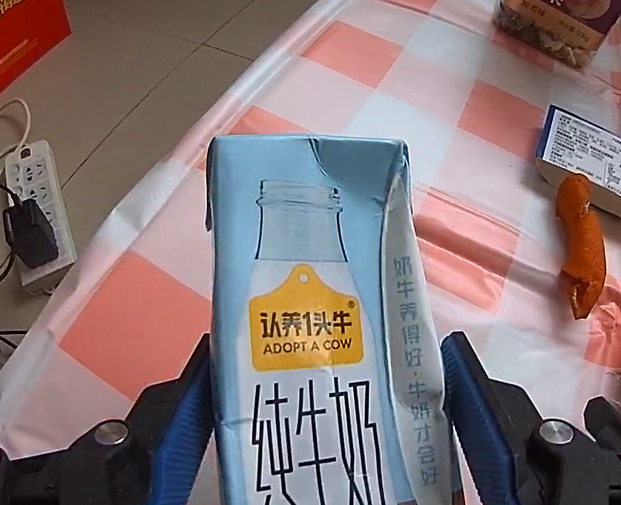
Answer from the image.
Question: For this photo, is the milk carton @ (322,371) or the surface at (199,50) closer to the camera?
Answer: milk carton @ (322,371)

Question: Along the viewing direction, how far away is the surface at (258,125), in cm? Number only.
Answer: 25.3

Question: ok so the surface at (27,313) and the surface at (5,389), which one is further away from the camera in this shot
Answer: surface at (27,313)

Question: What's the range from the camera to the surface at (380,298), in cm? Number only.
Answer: 10.7

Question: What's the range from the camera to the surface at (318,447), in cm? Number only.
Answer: 9.2

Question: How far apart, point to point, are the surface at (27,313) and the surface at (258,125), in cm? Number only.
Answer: 38.4

